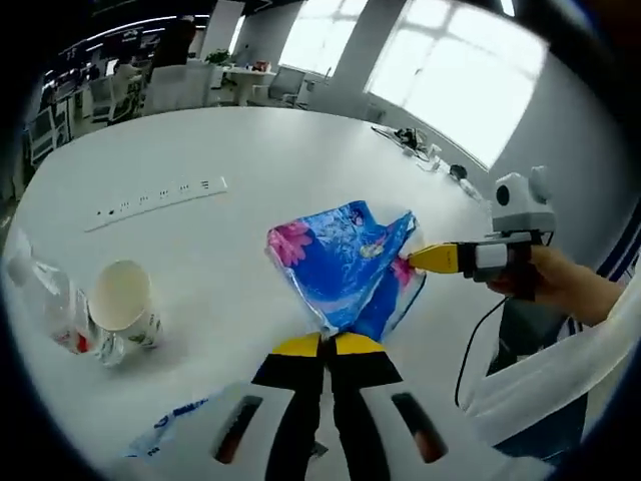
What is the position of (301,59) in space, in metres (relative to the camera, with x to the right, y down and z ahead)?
(-0.445, -3.114, 2.684)

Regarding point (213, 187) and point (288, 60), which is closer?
point (213, 187)

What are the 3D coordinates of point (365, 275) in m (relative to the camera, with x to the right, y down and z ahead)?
(0.023, 0.023, 0.128)

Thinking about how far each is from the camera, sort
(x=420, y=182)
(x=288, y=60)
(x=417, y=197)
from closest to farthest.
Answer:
1. (x=417, y=197)
2. (x=420, y=182)
3. (x=288, y=60)

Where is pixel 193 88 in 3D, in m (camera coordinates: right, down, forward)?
(-0.850, -0.952, 0.883)

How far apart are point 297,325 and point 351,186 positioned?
1.209ft

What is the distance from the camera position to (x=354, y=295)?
118mm

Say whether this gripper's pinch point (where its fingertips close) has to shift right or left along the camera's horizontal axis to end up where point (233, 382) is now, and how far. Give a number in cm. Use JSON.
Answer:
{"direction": "left", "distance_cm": 9.3}

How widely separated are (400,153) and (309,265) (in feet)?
3.323

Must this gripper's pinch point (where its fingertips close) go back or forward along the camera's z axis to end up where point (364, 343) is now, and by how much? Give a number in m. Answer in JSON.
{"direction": "back", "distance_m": 0.030}

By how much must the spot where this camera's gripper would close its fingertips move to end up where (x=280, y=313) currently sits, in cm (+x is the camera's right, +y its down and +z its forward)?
(-5.3, 3.9, 11.4)

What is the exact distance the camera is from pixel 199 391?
141 mm

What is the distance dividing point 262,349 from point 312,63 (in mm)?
3811

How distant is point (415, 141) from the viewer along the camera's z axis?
1223 mm

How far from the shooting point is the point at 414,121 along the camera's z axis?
1.907 meters

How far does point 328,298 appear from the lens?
0.379ft

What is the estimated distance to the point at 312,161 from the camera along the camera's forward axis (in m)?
0.539

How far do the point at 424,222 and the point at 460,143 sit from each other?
184.1 cm

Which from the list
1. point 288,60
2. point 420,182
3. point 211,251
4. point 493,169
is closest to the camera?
point 211,251

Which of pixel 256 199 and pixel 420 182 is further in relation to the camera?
pixel 420 182

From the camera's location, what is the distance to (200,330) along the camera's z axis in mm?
187

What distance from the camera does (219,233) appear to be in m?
0.283

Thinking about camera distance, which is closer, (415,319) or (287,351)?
(287,351)

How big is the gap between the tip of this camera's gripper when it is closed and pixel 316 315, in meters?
0.018

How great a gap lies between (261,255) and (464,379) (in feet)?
1.257

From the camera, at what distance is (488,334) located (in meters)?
0.319

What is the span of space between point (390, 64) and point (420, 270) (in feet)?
8.978
